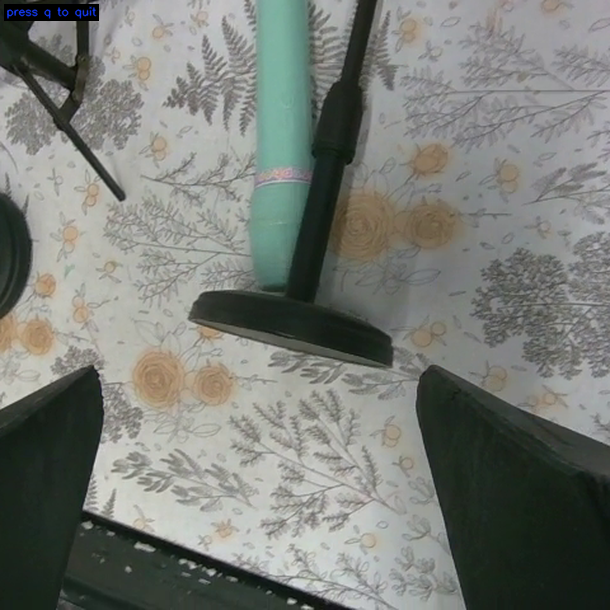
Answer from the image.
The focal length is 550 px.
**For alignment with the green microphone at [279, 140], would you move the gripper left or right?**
Right

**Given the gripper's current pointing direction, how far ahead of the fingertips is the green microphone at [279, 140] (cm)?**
20.1 centimetres

